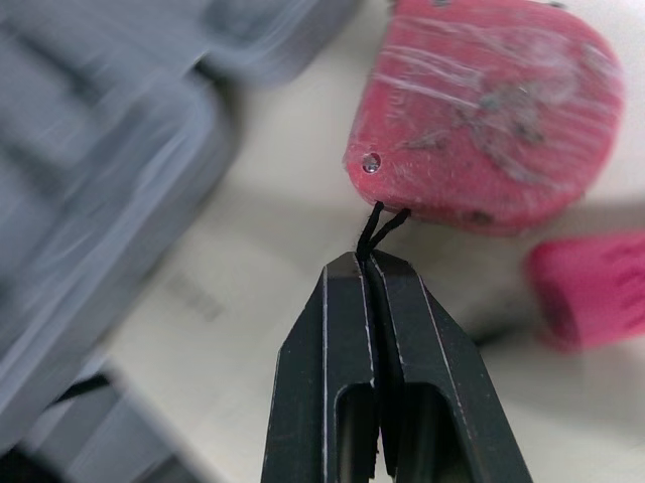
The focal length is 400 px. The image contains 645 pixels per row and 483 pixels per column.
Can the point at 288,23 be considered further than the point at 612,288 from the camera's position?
Yes

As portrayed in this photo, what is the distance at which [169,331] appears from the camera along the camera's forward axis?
0.116 meters

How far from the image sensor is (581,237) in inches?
3.21

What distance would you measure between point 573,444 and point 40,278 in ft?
0.465

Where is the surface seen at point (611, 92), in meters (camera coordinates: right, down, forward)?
(0.062, -0.033, 0.084)

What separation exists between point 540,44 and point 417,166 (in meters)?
0.039

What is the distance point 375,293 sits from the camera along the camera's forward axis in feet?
0.252

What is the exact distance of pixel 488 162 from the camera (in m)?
0.084

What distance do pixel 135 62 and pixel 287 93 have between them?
0.159 feet

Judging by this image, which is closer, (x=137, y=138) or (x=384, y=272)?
(x=384, y=272)

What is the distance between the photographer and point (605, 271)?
0.259 ft

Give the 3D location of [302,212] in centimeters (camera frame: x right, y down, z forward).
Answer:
(-0.6, -0.8, 10.7)

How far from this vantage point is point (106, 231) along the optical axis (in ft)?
0.365

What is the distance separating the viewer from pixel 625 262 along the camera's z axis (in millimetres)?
78

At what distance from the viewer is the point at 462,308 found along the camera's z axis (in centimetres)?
9.3

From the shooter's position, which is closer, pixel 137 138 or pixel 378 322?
pixel 378 322

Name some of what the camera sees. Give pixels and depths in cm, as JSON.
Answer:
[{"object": "red tape measure", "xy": [493, 130], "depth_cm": 8.5}]

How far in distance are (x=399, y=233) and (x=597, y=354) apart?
0.049 meters
